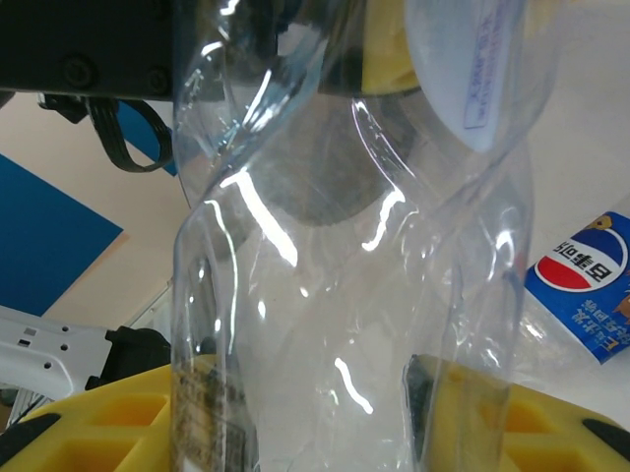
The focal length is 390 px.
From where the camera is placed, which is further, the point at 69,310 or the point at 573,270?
the point at 69,310

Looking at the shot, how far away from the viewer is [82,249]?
0.630m

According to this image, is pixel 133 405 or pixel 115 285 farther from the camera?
pixel 115 285

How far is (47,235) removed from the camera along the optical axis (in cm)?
59.7

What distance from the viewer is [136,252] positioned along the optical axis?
670 millimetres

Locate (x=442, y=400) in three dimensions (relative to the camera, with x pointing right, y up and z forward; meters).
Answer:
(0.024, -0.030, 0.070)

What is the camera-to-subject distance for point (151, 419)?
71 millimetres

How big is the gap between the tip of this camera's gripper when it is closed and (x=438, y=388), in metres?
0.031

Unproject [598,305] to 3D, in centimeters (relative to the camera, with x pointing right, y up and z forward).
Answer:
(17.0, -4.2, 22.9)

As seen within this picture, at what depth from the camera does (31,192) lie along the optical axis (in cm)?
55.6

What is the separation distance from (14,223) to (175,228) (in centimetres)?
23.0

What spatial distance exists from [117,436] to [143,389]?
0.013 metres

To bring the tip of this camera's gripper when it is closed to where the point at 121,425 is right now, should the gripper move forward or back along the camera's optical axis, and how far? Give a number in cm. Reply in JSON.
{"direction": "back", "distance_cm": 2.8}

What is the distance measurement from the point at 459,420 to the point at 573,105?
418 millimetres

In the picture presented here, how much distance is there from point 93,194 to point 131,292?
205 mm

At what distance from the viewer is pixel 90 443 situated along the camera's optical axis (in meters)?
0.059

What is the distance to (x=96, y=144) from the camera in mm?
557

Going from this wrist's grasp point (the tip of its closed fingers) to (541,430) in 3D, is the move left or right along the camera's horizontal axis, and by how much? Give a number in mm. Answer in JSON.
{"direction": "right", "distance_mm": 36}

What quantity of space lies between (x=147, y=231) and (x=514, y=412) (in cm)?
67.0

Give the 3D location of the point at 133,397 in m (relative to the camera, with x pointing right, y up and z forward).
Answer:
(-0.033, -0.030, 0.071)

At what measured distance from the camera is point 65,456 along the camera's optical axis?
0.057 m

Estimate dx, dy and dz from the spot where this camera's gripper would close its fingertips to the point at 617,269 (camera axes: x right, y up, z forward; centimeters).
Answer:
(18.2, 1.3, 13.7)

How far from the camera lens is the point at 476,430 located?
6.0 cm

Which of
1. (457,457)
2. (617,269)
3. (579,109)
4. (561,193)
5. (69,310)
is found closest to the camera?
(457,457)

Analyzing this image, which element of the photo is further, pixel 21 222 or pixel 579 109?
pixel 21 222

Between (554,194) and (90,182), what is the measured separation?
60.3 centimetres

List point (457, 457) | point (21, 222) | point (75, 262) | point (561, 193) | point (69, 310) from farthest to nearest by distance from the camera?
point (69, 310) → point (75, 262) → point (21, 222) → point (561, 193) → point (457, 457)
